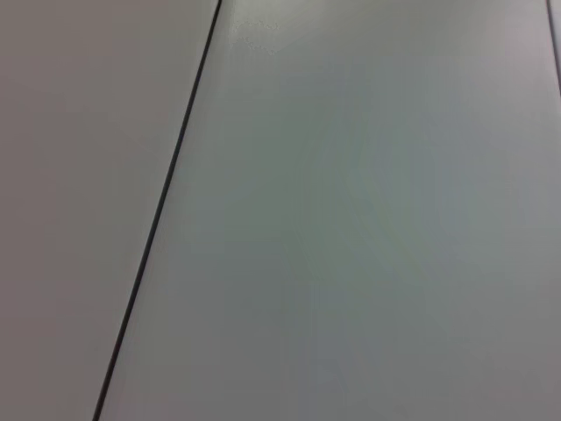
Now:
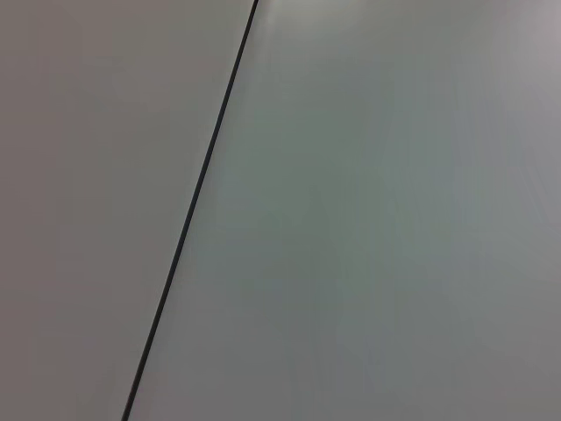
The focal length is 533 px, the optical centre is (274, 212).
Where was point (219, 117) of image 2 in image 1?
[183, 128]
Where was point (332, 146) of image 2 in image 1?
[300, 156]
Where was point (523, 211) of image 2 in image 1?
[494, 219]
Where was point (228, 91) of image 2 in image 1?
[192, 102]
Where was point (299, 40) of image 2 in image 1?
[265, 49]
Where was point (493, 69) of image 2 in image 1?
[461, 75]
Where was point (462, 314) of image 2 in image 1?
[436, 326]
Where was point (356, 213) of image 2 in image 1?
[326, 225]
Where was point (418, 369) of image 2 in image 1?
[392, 385]
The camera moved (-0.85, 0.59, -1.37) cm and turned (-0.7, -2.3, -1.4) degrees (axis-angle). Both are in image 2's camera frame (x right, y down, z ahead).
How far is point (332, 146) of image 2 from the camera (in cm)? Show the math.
Same point in image 1: (300, 156)
Lens distortion: small
Without the rotation = (300, 156) rotated by (0.7, 2.3, 1.4) degrees = (323, 150)
Shift in x = 323 - 332 = -9 px, too small to triangulate
Depth by eye ~ 47.3 cm
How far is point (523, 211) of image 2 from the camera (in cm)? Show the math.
Same point in image 1: (494, 219)
Lens distortion: small
Without the rotation = (494, 219) rotated by (0.7, 2.3, 1.4) degrees = (519, 218)
Shift in y = 218 - 211 = 7 px, too small to triangulate
Depth by eye ~ 44.8 cm
